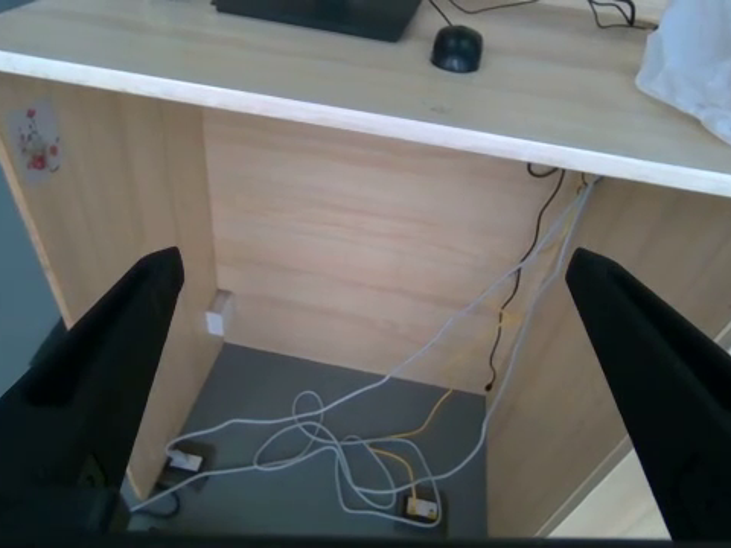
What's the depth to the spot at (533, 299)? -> around 1102 mm
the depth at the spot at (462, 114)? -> around 425 mm
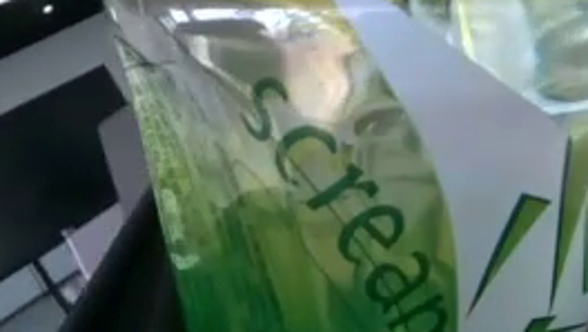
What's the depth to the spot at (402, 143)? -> around 70 mm
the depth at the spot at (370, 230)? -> around 73 mm
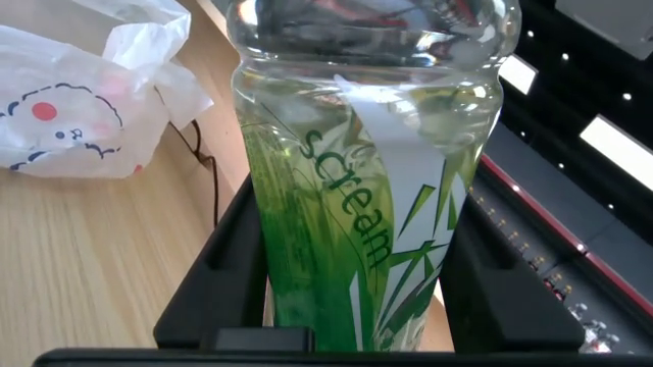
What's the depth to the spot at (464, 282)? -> around 84 mm
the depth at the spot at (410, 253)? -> around 83 mm
